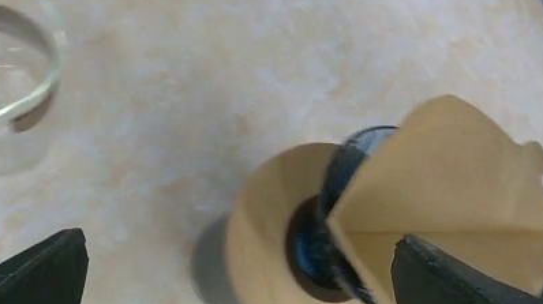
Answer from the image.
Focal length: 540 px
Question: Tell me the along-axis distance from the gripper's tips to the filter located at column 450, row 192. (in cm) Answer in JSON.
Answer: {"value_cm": 6.5}

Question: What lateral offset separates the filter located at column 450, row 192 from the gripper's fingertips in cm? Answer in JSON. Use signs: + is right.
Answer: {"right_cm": 9.4}

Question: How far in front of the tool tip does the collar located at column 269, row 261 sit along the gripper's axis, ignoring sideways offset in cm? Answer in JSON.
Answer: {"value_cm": 6.7}

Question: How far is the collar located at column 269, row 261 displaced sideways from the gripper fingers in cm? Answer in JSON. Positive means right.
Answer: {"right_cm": 1.8}

